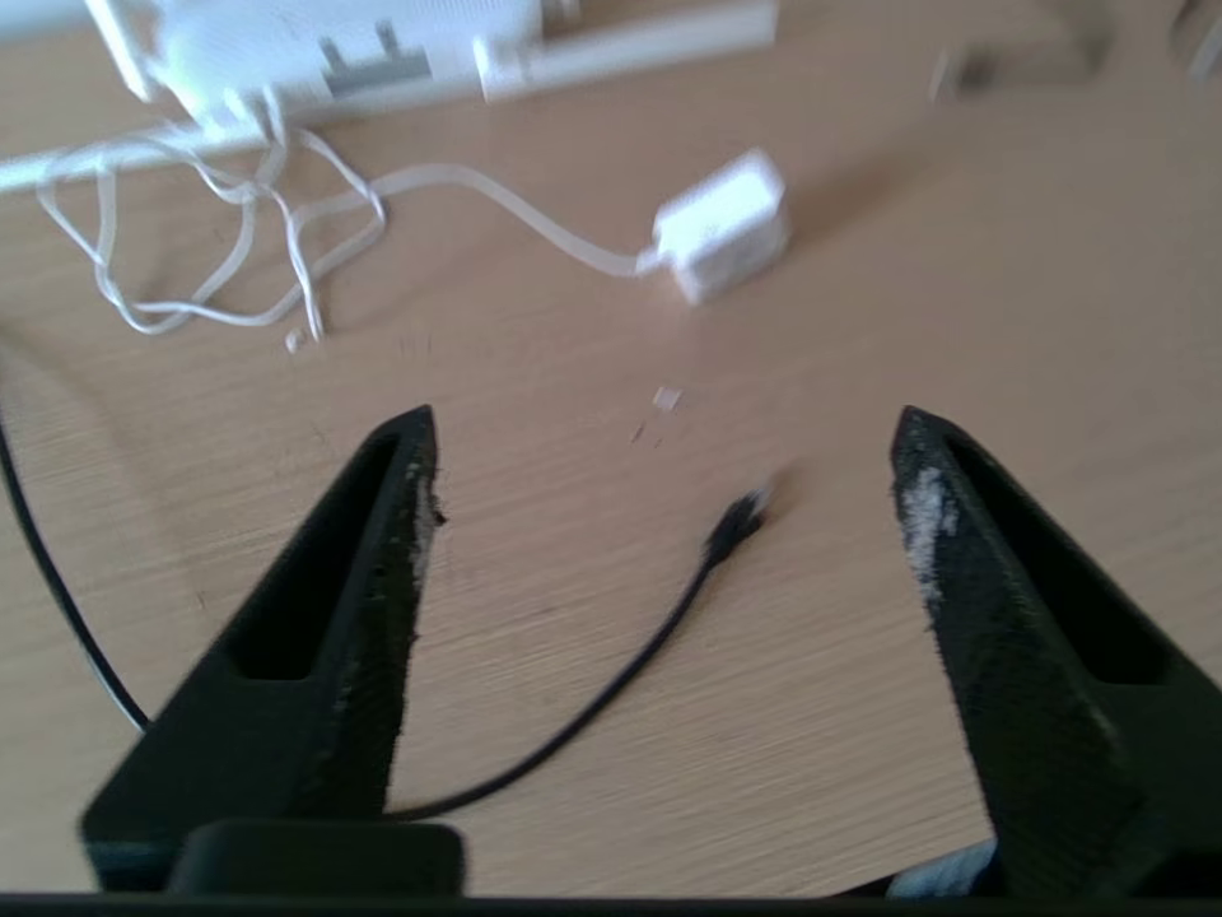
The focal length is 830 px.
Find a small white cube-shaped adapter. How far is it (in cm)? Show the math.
Location: (723, 224)
Endpoints: (669, 265), (784, 191)
Apparent size = sqrt((784 - 669)**2 + (265 - 191)**2) = 137 px
Real size ~ 6.2 cm
Depth = focal length * real size / apparent size = 830 * 6.2 / 137 = 37.6 cm
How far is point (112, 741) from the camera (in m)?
0.35
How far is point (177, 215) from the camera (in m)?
0.44
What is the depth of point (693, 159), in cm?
45.6
